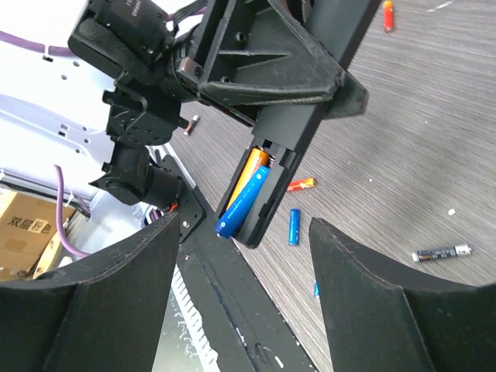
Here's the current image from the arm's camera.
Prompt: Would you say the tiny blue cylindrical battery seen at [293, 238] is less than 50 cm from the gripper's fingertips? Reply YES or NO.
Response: YES

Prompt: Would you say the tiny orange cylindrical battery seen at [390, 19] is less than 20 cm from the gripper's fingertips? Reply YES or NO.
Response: NO

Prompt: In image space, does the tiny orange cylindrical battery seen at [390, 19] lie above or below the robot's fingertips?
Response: above

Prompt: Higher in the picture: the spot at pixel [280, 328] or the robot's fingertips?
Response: the robot's fingertips

